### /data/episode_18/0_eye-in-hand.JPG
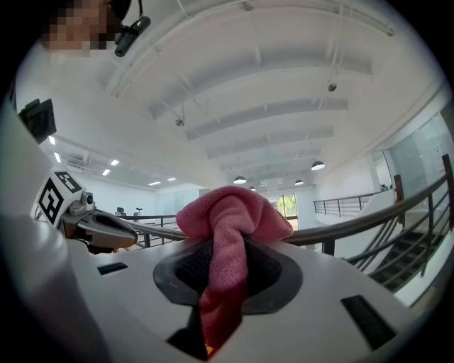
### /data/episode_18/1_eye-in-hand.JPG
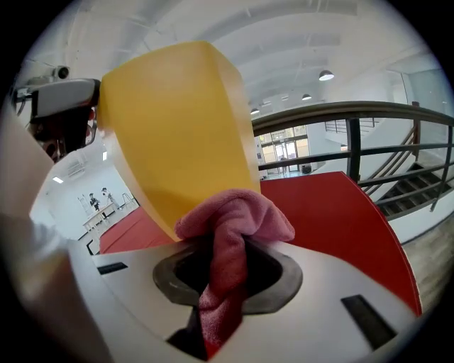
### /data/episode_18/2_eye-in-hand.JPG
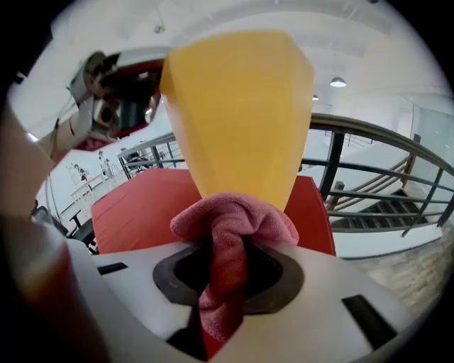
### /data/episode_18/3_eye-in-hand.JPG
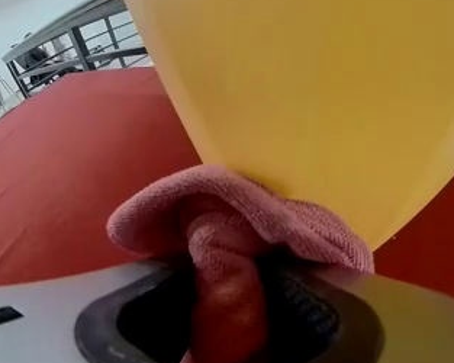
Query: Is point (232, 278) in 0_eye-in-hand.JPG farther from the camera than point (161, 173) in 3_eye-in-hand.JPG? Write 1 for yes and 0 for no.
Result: 0
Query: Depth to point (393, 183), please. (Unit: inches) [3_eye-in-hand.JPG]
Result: 2.7
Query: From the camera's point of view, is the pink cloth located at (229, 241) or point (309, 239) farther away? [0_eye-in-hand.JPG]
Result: point (309, 239)
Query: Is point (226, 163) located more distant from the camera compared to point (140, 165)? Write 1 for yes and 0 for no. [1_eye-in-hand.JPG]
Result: 1
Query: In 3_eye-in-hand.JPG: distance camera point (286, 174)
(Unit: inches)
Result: 2.8
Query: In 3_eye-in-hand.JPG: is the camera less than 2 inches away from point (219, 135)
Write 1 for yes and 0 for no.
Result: 0
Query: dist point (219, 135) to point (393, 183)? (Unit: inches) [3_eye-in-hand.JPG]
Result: 2.5
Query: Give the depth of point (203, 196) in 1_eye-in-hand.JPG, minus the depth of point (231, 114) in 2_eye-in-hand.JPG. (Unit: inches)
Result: 0.9
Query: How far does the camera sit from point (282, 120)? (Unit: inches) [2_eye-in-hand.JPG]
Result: 2.4
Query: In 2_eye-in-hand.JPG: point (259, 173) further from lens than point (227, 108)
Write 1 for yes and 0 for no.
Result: 1
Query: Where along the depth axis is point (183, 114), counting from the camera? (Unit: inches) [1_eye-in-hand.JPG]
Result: 2.6
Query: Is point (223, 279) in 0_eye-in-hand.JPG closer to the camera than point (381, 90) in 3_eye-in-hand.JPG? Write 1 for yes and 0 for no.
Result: 0
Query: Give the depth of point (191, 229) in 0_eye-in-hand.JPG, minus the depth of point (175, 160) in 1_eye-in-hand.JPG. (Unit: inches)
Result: 1.0
